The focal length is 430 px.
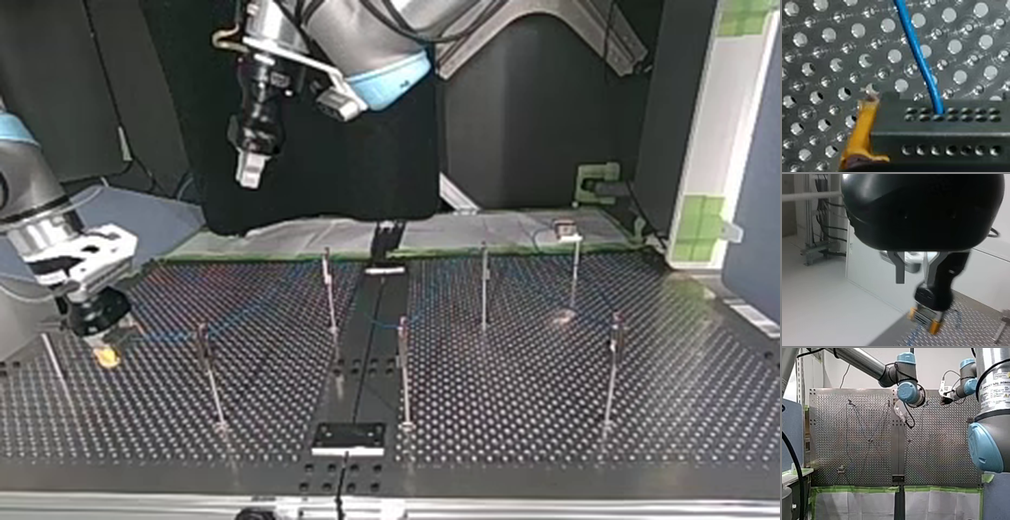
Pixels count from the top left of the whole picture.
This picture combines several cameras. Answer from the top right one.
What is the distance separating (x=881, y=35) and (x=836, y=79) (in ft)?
0.144

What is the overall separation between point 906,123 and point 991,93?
164 millimetres

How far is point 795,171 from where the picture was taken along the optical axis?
1.070 ft

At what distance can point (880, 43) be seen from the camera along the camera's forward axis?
0.284 m

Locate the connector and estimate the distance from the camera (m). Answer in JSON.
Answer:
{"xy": [945, 128], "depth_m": 0.118}

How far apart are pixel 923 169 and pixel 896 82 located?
0.200m

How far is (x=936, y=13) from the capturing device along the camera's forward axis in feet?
0.878

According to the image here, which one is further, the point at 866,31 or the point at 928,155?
the point at 866,31

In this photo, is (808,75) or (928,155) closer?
(928,155)

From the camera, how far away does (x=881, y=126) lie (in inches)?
4.74

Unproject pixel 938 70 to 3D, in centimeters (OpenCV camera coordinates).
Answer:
(2.7, -1.0, 27.7)

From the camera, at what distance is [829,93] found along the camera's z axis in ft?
0.985

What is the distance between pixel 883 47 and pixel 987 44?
2.64 inches

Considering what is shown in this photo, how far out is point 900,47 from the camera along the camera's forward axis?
11.00 inches

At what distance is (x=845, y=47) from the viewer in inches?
11.43

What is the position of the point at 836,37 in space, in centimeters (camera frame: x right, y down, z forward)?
(-3.8, -3.1, 28.8)

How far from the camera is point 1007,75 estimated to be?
0.267 m
